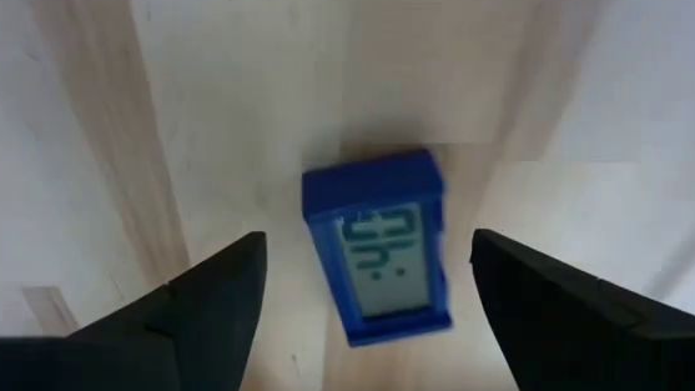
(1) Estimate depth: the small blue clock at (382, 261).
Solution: Roughly 0.114 m.
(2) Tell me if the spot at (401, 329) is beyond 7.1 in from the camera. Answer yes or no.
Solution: no
